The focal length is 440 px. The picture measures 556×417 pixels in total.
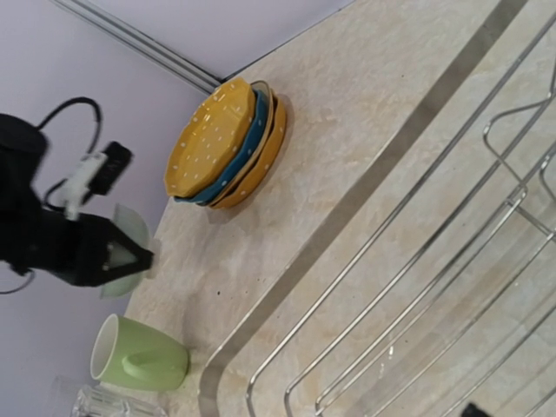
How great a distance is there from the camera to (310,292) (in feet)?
1.323

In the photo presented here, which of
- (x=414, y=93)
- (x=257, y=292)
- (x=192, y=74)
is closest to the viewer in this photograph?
(x=414, y=93)

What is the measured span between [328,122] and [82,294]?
582 millimetres

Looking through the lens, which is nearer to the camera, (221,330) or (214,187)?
(221,330)

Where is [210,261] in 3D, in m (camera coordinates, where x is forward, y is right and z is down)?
(0.597, -0.086, 0.072)

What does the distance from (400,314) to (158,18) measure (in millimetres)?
763

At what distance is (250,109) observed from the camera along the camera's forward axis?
0.558 meters

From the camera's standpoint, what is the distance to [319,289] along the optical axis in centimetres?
39.5

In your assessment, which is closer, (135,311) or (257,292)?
(257,292)

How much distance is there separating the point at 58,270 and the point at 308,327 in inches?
9.21

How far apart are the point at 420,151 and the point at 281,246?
0.599 ft

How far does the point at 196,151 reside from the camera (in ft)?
2.139

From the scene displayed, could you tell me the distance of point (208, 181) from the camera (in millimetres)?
560

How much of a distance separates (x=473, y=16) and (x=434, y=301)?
271mm

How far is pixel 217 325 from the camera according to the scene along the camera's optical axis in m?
0.511

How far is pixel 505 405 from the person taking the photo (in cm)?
22.1

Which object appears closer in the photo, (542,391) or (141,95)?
(542,391)

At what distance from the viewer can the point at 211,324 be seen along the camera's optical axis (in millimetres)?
523

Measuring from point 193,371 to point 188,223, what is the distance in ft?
0.917

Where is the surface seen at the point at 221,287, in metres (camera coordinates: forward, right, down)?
(0.543, -0.065, 0.098)

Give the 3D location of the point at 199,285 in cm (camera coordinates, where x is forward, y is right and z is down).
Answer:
(59.5, -10.1, 10.4)

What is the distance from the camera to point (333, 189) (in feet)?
1.455

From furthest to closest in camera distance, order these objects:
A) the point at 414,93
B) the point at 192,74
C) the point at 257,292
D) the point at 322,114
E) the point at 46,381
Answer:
the point at 192,74
the point at 46,381
the point at 322,114
the point at 257,292
the point at 414,93
